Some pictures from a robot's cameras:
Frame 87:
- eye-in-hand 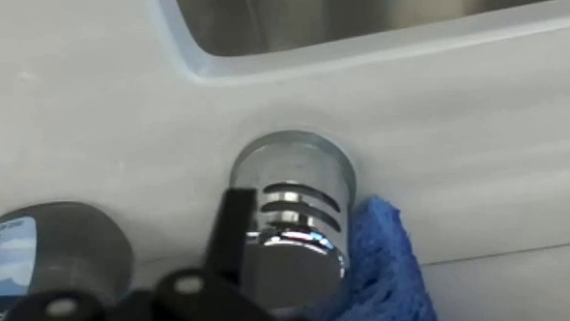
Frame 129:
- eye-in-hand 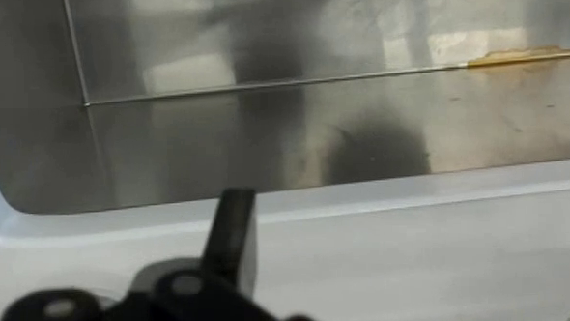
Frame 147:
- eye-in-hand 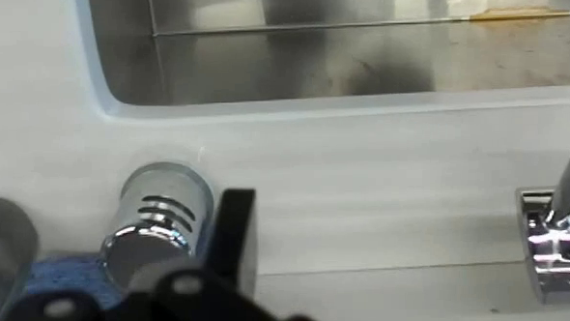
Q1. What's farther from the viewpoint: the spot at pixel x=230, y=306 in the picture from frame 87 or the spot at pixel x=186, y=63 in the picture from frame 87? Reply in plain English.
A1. Probably the spot at pixel x=186, y=63 in the picture from frame 87.

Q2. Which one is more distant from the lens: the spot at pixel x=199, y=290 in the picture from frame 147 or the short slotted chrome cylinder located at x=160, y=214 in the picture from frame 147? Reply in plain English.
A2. Looks like the short slotted chrome cylinder located at x=160, y=214 in the picture from frame 147.

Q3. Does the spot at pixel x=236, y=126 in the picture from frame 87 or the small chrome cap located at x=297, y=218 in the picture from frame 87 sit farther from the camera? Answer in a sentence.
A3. The spot at pixel x=236, y=126 in the picture from frame 87 lies farther out.

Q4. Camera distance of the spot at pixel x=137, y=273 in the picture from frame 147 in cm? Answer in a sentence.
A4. I'd estimate 30.9 cm.

